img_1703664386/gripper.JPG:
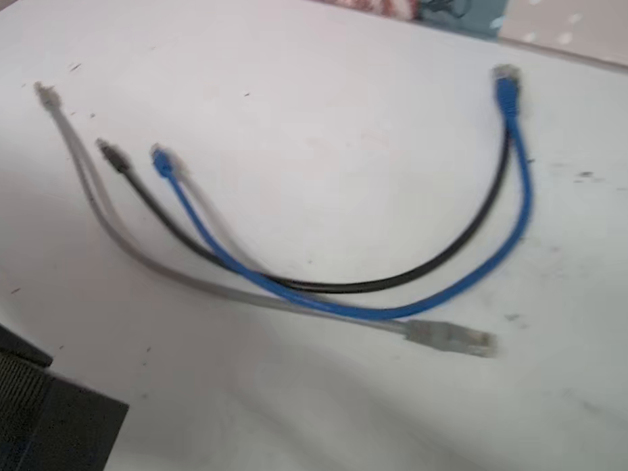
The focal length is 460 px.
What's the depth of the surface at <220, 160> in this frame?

376 mm

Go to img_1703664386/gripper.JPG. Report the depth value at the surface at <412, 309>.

283 mm

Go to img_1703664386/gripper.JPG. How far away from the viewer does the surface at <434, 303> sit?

286 mm

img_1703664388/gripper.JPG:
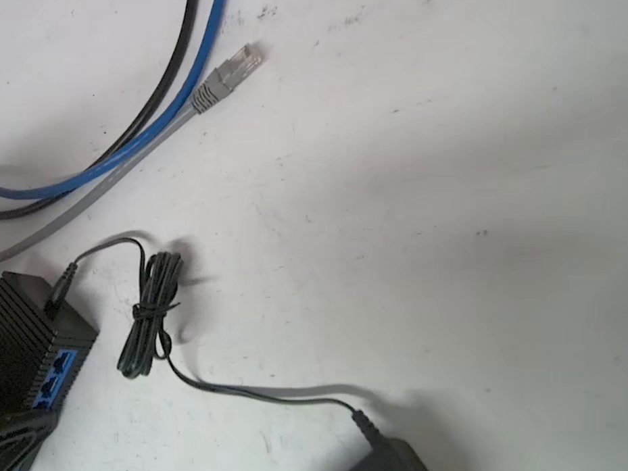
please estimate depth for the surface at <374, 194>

209 mm

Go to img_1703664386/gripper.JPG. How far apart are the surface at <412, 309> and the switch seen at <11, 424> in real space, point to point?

217 mm

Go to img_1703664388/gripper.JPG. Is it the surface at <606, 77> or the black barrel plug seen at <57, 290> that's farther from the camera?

the black barrel plug seen at <57, 290>

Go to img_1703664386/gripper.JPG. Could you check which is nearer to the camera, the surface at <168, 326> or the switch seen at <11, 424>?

the switch seen at <11, 424>

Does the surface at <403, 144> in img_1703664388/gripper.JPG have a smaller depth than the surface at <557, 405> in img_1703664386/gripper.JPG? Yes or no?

yes

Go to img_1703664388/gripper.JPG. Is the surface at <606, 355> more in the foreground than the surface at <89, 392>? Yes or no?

yes

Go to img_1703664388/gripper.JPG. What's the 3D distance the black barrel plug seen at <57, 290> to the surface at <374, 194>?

181 mm

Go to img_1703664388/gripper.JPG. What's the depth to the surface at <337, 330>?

200 mm

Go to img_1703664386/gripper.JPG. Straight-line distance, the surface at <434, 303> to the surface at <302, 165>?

146 mm

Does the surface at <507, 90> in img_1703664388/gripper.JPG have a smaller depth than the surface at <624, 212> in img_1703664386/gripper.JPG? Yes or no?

yes

